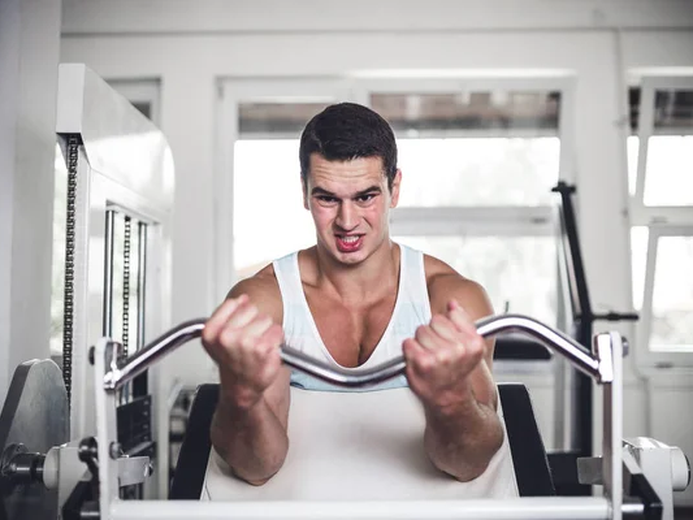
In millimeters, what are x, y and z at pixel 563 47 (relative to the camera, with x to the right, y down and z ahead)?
(1033, -1012, 3756)

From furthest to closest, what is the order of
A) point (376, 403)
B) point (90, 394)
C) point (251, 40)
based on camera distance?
point (251, 40), point (90, 394), point (376, 403)

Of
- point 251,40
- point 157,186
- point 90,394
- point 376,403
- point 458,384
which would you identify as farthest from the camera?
point 251,40

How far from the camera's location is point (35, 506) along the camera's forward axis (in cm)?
140

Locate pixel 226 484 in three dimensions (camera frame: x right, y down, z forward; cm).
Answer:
(-22, 41, 144)

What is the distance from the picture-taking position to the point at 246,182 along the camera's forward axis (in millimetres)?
3930

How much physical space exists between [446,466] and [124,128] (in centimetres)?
122

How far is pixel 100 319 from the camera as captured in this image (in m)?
1.84

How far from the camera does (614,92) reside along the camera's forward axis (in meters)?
3.75

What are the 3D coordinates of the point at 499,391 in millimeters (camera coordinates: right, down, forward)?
(339, 291, 1743)

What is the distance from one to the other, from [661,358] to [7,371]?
10.3 feet

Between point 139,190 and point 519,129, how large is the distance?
2.27 metres

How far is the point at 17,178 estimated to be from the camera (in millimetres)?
1719

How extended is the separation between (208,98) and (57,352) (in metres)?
2.05

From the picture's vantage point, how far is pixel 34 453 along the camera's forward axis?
4.33ft

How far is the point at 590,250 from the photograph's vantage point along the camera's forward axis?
3.74m

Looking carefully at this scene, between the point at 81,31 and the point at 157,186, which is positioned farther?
the point at 81,31

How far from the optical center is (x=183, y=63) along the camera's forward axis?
3.80 meters

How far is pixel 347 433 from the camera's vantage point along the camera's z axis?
1.45 meters

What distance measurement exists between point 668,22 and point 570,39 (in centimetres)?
48

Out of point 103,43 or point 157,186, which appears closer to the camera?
point 157,186

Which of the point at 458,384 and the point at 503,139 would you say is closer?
the point at 458,384

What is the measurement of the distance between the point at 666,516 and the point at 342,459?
542 mm
